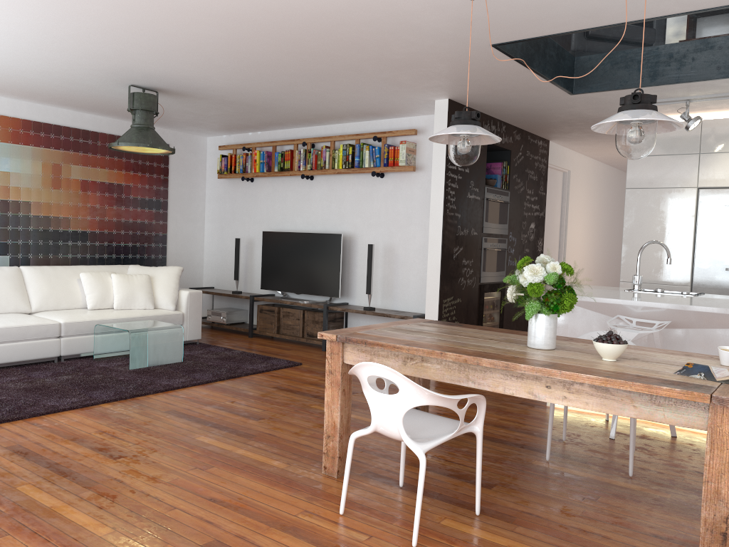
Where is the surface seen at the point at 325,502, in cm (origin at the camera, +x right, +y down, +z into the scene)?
(-18, 105, 290)

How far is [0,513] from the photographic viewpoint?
2654mm

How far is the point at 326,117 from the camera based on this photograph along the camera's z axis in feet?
22.2

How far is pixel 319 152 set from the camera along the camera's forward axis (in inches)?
280

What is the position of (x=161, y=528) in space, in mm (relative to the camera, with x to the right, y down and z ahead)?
(-828, 1040, 2573)

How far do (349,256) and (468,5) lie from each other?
3898 millimetres

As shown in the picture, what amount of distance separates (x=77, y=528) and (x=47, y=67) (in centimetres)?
401

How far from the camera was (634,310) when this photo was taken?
14.4 feet

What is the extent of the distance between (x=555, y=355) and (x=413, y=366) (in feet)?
2.08

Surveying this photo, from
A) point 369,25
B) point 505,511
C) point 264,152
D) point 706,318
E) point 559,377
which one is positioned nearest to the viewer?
point 559,377

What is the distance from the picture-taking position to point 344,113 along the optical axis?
21.4ft

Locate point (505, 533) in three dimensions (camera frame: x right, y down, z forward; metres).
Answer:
(0.59, 1.10, 2.66)

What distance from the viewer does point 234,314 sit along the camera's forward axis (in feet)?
25.8

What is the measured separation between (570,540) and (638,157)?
1.64m

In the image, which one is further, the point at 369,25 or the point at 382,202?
the point at 382,202

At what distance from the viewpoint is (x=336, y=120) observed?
22.7 ft

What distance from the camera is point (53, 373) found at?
5149 millimetres

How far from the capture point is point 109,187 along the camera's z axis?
7383 millimetres

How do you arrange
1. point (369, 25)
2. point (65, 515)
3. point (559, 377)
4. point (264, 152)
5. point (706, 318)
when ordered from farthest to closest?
point (264, 152) → point (706, 318) → point (369, 25) → point (65, 515) → point (559, 377)

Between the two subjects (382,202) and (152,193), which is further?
(152,193)

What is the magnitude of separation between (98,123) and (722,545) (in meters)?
7.14

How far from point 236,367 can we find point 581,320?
298 centimetres

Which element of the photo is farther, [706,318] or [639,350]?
[706,318]
